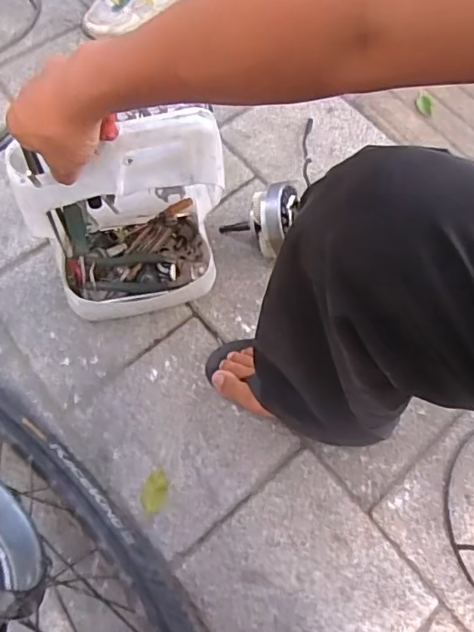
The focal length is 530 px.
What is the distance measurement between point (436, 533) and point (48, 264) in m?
0.68

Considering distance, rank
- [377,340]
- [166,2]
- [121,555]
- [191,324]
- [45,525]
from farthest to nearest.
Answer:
[166,2], [191,324], [45,525], [121,555], [377,340]

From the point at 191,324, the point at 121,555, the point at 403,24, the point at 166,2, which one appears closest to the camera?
the point at 403,24

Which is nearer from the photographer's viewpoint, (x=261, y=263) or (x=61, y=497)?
(x=61, y=497)

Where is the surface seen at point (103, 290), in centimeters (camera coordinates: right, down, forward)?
(-20.1, -4.1, 78.8)

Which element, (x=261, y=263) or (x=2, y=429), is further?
(x=261, y=263)

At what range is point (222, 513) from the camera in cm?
75.2

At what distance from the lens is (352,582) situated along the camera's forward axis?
73.8cm

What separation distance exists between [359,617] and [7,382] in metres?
0.56

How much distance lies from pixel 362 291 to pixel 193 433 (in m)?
0.46

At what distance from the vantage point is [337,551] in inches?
29.33

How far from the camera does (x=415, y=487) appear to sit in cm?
78.2

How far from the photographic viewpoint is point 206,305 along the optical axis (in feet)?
2.79

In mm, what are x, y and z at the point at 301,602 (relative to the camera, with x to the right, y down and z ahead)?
(79, 359, 727)

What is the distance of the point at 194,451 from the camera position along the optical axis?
771 mm

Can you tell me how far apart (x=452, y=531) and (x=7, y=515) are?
1.899 feet

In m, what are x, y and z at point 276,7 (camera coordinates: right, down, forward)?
(0.022, -0.176, 0.289)

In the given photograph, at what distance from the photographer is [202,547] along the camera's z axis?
2.418 feet

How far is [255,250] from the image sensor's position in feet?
2.88

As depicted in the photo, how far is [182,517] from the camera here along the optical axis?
2.441 ft

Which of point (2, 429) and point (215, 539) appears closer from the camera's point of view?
point (2, 429)

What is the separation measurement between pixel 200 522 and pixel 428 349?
0.47 meters

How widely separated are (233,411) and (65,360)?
10.44 inches
